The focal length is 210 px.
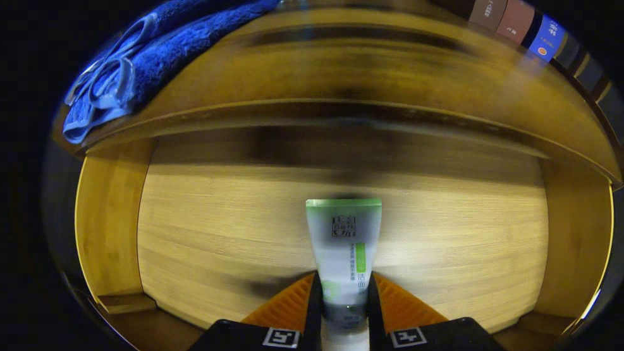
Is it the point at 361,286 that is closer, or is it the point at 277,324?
the point at 277,324

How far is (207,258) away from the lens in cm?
15.8

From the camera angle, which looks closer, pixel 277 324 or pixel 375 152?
pixel 277 324

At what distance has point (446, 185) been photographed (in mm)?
143

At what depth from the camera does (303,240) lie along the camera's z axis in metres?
0.15

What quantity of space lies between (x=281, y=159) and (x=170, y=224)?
14.5cm

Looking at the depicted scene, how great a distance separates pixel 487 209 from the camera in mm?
129

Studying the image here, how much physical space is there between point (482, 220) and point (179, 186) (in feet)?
0.96

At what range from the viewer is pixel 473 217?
0.427 feet

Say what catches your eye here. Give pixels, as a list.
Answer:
- folded blue towel (152,54)

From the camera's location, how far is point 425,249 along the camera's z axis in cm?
13.1

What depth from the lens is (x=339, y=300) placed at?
0.11 metres

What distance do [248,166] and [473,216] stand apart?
0.658 feet

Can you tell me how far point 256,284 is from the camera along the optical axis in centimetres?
14.4

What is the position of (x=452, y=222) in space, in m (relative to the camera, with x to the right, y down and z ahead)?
(0.111, 0.042, 0.133)

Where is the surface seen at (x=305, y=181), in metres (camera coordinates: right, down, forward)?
(-0.006, 0.006, 0.164)

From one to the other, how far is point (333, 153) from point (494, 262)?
0.606ft
